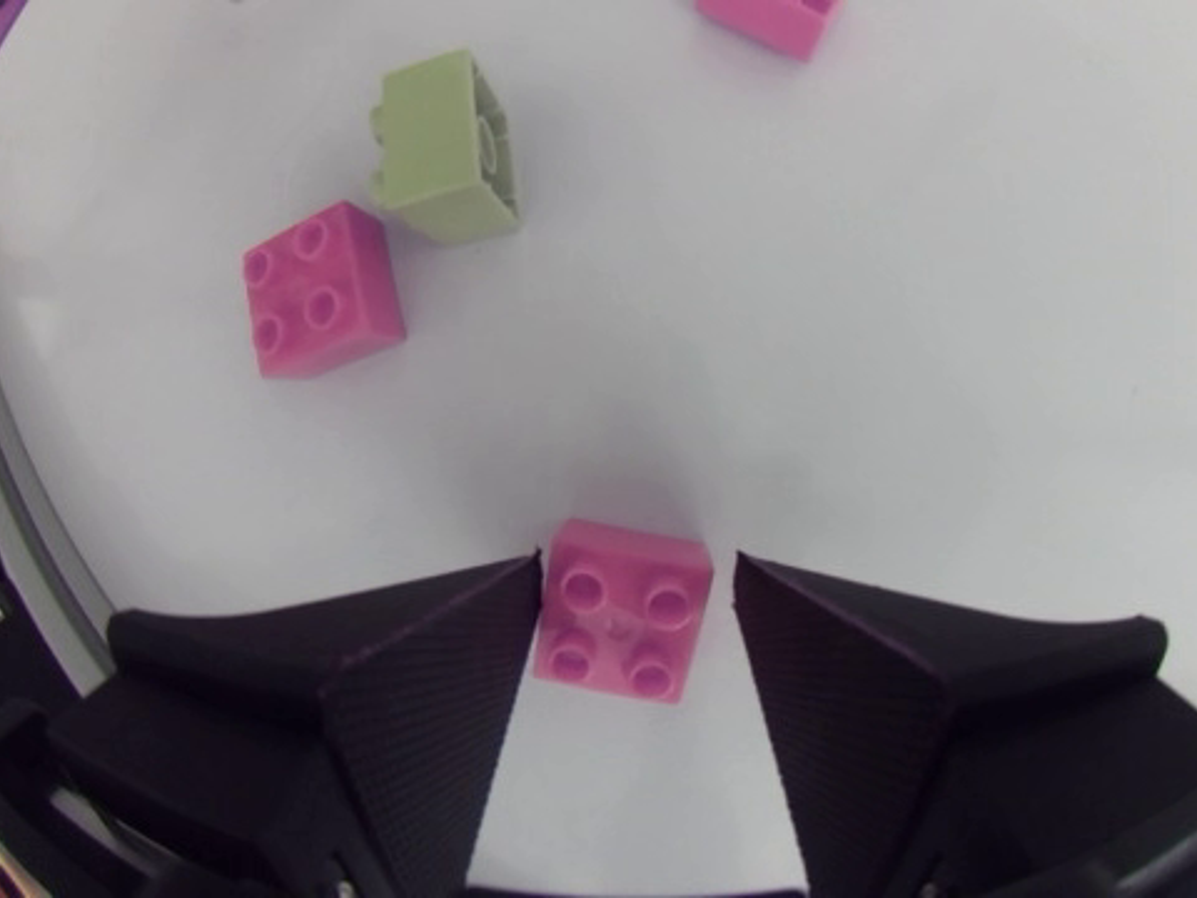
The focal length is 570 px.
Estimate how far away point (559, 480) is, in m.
0.123
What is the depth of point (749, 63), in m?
0.117
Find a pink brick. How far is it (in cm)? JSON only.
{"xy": [627, 577], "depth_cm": 10.4}
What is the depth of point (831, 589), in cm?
7.6
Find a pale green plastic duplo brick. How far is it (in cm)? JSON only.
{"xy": [445, 178], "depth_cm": 9.0}
